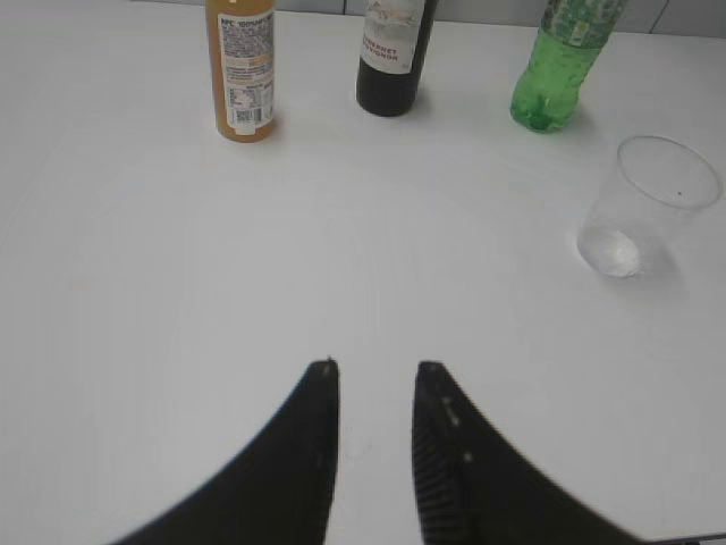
> distance gripper fingertips→the cup? A rough figure will do. Tell me briefly.
My estimate: 15 inches.
